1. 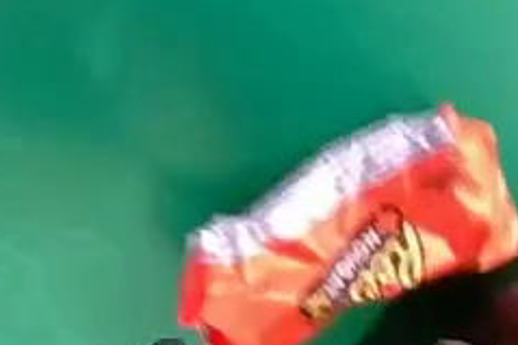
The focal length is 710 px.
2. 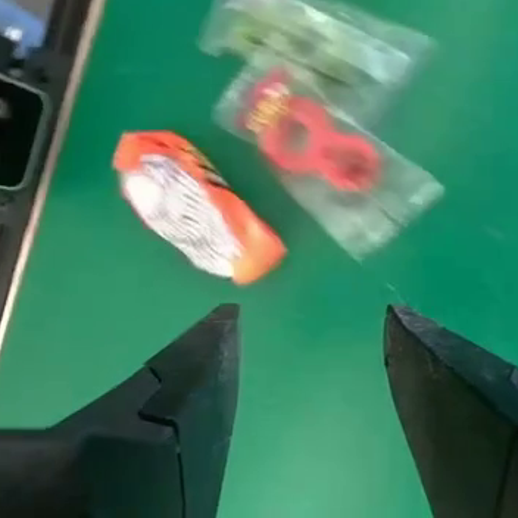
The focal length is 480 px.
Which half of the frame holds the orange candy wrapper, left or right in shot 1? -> right
